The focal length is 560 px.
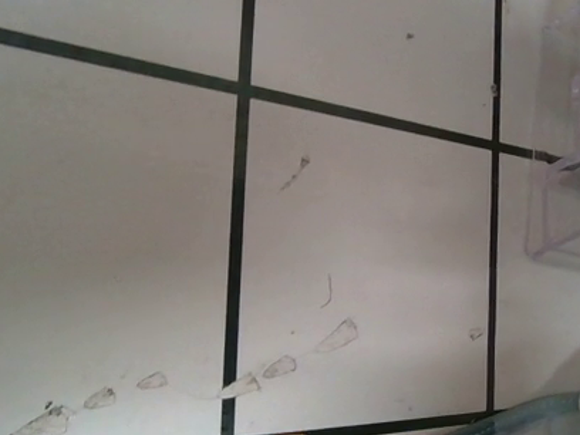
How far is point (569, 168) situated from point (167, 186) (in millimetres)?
152

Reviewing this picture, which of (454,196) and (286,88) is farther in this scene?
(454,196)

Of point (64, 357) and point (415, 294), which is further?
point (415, 294)

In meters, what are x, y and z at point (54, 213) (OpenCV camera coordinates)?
(-0.056, -0.001, 0.142)

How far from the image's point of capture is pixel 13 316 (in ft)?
0.44

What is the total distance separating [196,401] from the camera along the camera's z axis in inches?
5.95

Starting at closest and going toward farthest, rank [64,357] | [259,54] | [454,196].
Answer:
[64,357], [259,54], [454,196]

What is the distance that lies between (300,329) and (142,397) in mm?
48

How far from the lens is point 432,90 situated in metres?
0.20

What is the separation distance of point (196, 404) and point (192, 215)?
5.1cm

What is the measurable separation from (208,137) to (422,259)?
0.268ft

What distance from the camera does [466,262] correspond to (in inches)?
7.74

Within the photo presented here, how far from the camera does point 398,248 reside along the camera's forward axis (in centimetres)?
18.4

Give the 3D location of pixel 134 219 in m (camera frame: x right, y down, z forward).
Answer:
(-0.040, 0.001, 0.149)

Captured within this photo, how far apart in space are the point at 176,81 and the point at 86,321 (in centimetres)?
6.7

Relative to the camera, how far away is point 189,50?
16.0cm

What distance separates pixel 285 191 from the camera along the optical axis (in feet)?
0.55

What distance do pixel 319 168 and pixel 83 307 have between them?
0.08 m

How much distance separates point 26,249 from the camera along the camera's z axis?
0.14m

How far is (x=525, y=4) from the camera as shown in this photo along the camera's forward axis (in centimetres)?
22.1

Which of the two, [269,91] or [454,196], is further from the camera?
[454,196]

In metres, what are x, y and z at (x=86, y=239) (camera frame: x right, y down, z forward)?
(-0.050, 0.006, 0.144)

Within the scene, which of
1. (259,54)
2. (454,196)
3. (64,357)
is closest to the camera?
(64,357)
